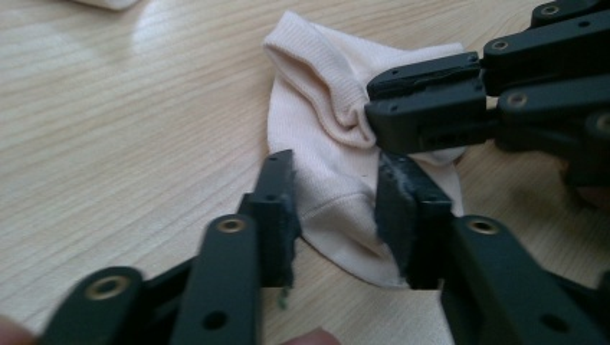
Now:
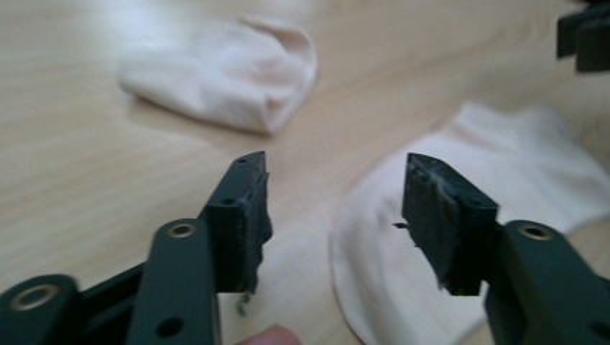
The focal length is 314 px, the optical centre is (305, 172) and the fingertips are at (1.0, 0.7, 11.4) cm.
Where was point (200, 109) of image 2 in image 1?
out of view
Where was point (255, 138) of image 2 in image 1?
[97, 14]
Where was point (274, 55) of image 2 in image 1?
out of view
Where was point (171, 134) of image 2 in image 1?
out of view
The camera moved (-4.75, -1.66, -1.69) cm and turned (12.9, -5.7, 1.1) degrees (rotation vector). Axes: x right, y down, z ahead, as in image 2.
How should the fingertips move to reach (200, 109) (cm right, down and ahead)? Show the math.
In image 1: out of view, so can't triangulate
Depth by eye ≈ 16.0 cm
Right of the camera = (x - centre x) · depth / focal length = (200 - 305) · 16.0 / 314 = -5.4 cm
Down from the camera = (y - centre y) · depth / focal length = (109 - 172) · 16.0 / 314 = -3.2 cm
From the fingertips = (right, down, depth) - fingertips = (-5.4, -3.2, 16.0) - (1.0, 0.7, 11.4) = (-6.4, -3.9, 4.6) cm
Between the fingers? no
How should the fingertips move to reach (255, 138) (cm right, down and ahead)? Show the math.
In image 1: (97, 14)
Lens distortion: small
Corrected for the turn = (97, 14) rotated by (-12.9, 5.7, -1.1) degrees = (151, 104)
Shift in x = 151 - 255 = -104 px
Pixels from centre = 151 - 305 = -154 px
Depth = (focal length · move right - pixels from centre · move ahead) / shift = (314 · (-4.75) - (-154) · (-1.69)) / (-104) = (-1491.5 - 260.26) / (-104) = -1751.76 / (-104) = 16.8 cm
Right of the camera = (x - centre x) · depth / focal length = (255 - 305) · 16.8 / 314 = -2.7 cm
Down from the camera = (y - centre y) · depth / focal length = (138 - 172) · 16.8 / 314 = -1.8 cm
From the fingertips = (right, down, depth) - fingertips = (-2.7, -1.8, 16.8) - (1.0, 0.7, 11.4) = (-3.7, -2.5, 5.4) cm
Between the fingers? no
